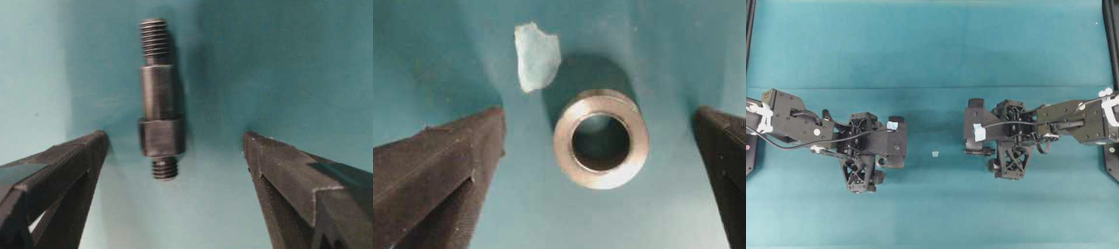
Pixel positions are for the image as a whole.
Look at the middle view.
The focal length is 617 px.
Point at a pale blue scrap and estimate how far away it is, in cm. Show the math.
Pixel: (537, 55)
Edges: (535, 22), (542, 89)
Span in the image = √((542 − 535)² + (89 − 22)²) = 67 px
Actual span ≈ 1.8 cm
Depth = focal length × actual span / span in the image = 617 × 1.8 / 67 = 16.6 cm
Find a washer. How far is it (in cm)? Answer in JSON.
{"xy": [601, 139], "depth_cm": 16.7}
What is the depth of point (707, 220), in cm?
17.3
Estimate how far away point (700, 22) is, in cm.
16.2
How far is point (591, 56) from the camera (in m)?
0.164
